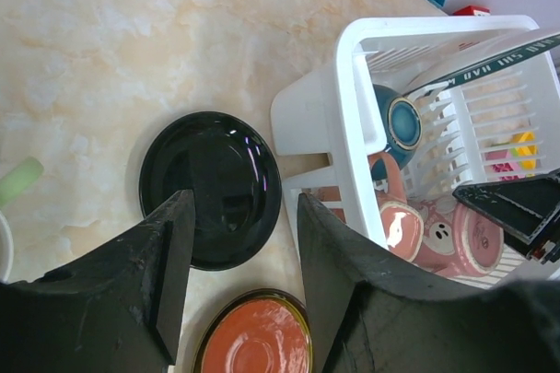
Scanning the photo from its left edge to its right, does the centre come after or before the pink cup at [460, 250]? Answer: Before.
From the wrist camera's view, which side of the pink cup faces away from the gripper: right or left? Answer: Right.
